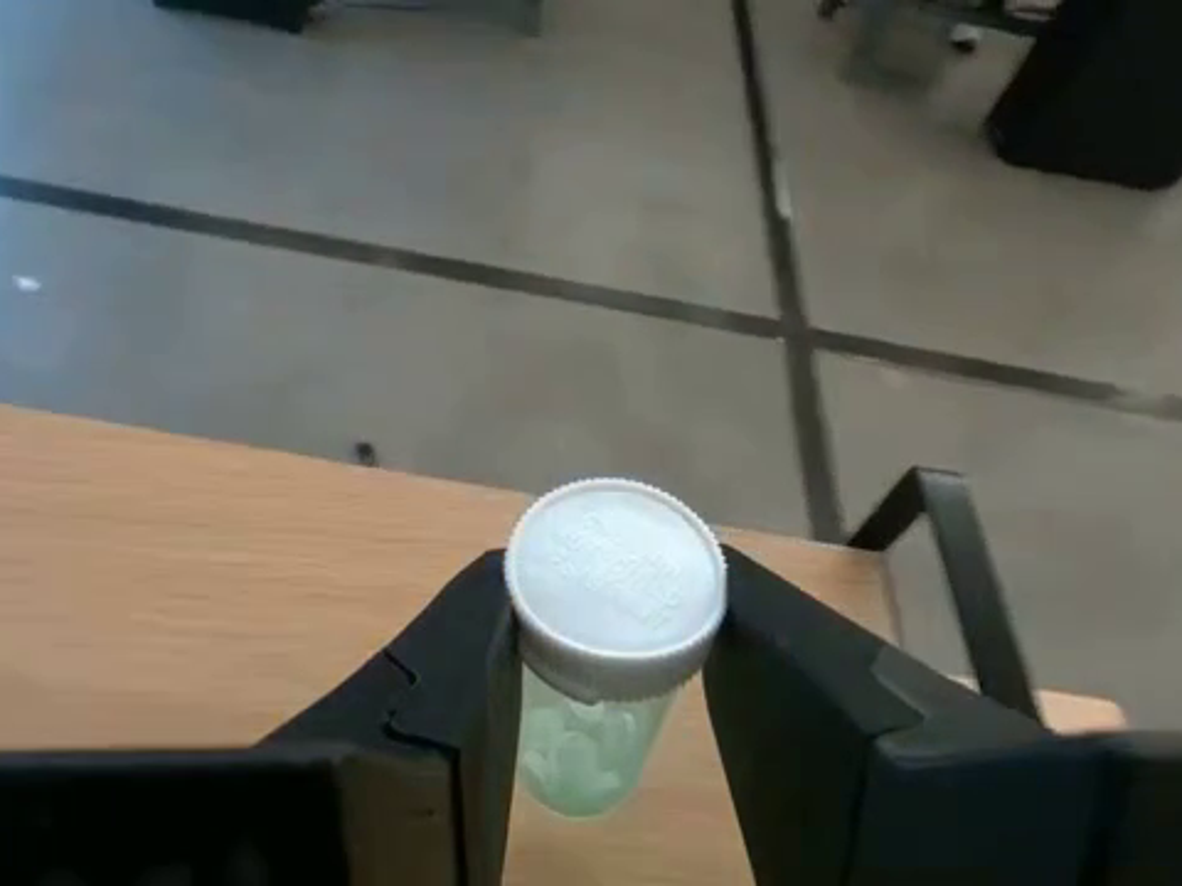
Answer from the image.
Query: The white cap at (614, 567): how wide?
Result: 1.0 inches
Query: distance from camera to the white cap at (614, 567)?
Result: 3.7 inches
